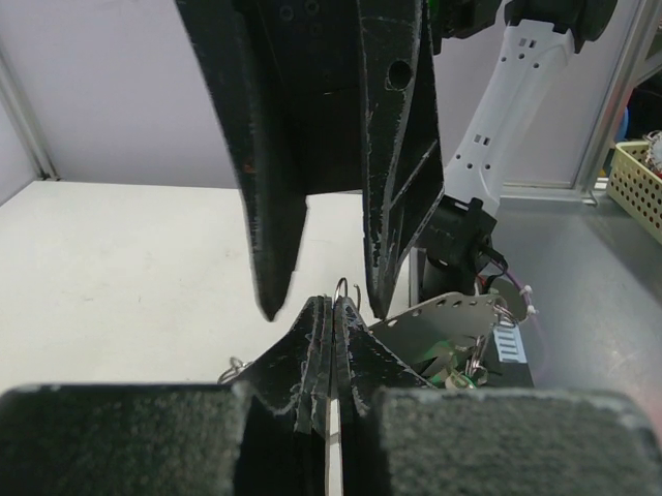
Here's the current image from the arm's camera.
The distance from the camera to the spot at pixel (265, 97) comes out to 162 mm.
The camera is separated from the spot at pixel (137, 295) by 586 mm.
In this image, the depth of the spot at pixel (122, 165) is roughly 880 mm.
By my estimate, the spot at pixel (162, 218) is 721 mm from the camera.
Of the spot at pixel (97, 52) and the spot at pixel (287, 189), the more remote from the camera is the spot at pixel (97, 52).
